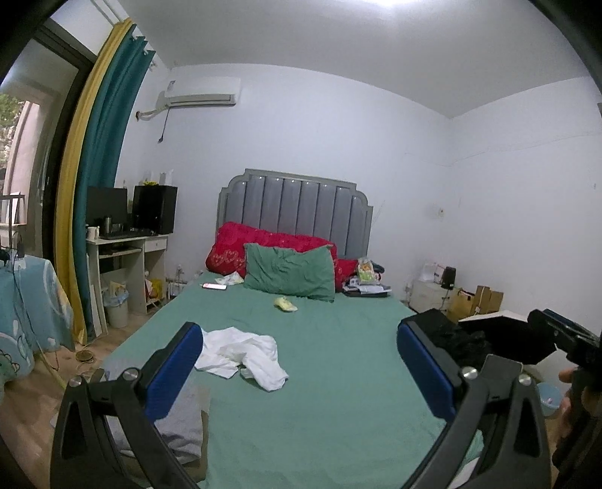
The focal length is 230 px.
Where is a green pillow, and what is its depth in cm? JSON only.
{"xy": [274, 270], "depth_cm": 161.4}
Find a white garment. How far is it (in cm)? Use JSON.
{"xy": [226, 348], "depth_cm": 74.2}
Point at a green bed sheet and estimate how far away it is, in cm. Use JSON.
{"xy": [350, 421], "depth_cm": 50.6}
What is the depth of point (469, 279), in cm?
214.8
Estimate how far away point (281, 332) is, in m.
1.013
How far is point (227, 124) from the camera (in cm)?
204.9
